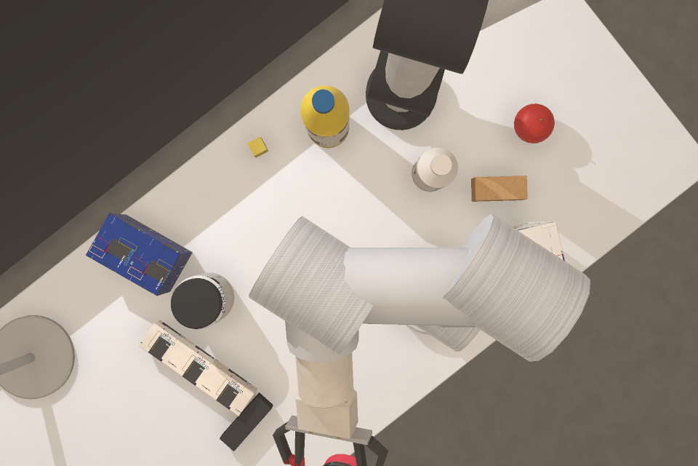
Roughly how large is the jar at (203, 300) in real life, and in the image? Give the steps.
Physical span ~ 10.2 cm
Opposite edges: (172, 311), (232, 291)
Apparent span = sqrt((232 - 172)**2 + (311 - 291)**2) = 63 px
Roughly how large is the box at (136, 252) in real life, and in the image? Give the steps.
Physical span ~ 13.8 cm
Opposite edges: (99, 231), (178, 276)
Apparent span = sqrt((178 - 99)**2 + (276 - 231)**2) = 91 px
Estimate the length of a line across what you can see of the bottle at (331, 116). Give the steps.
Physical span ~ 6.6 cm
Opposite edges: (302, 116), (349, 116)
Apparent span = 349 - 302 = 47 px
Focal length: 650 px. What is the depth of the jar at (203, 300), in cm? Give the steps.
Depth = focal length * physical span / apparent span = 650 * 10.2 / 63 = 105.2 cm
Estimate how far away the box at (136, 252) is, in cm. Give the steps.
Depth = focal length * physical span / apparent span = 650 * 13.8 / 91 = 98.6 cm
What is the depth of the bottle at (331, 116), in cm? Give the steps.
Depth = focal length * physical span / apparent span = 650 * 6.6 / 47 = 91.3 cm
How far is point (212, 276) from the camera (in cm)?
102.5
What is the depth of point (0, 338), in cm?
106.5
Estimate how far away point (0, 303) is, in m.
1.992
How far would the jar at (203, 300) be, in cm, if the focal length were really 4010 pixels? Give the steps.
Depth = focal length * physical span / apparent span = 4010 * 10.2 / 63 = 649.2 cm
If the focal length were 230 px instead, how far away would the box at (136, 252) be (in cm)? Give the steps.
Depth = focal length * physical span / apparent span = 230 * 13.8 / 91 = 34.9 cm
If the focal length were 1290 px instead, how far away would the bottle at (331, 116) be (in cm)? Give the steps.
Depth = focal length * physical span / apparent span = 1290 * 6.6 / 47 = 181.1 cm
